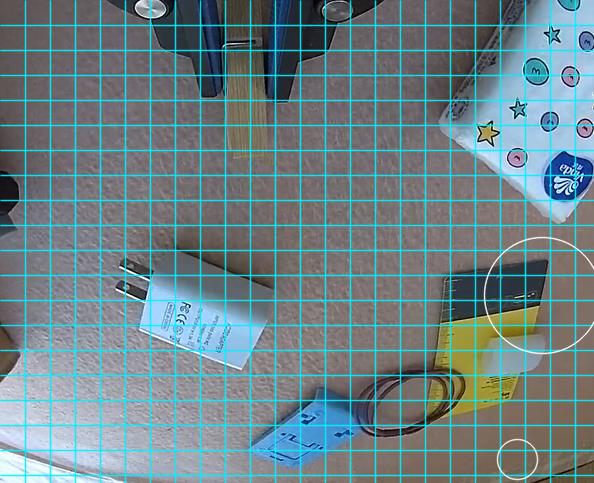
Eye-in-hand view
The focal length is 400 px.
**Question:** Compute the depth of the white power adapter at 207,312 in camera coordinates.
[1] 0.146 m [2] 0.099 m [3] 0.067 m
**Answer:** 1

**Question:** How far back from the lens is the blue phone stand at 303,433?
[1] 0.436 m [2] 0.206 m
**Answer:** 2

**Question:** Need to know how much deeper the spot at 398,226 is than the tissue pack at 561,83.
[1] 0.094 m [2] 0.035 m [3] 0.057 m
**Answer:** 3

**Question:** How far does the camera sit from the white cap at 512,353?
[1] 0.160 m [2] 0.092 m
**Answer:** 1

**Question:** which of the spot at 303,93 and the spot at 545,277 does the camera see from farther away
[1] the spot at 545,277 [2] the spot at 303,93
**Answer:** 1

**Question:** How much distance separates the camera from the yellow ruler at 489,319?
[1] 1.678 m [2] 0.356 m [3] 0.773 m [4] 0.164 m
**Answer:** 4

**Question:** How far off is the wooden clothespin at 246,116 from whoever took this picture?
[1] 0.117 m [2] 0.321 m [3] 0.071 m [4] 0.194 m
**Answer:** 1

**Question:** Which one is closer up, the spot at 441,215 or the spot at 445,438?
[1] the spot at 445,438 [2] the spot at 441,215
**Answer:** 2

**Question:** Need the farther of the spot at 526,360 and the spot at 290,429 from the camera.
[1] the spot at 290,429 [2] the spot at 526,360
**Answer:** 1

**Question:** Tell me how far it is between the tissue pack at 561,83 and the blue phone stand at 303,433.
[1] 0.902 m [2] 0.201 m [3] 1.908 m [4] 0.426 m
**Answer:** 2

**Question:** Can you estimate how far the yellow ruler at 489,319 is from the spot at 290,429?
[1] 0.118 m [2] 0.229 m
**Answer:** 1

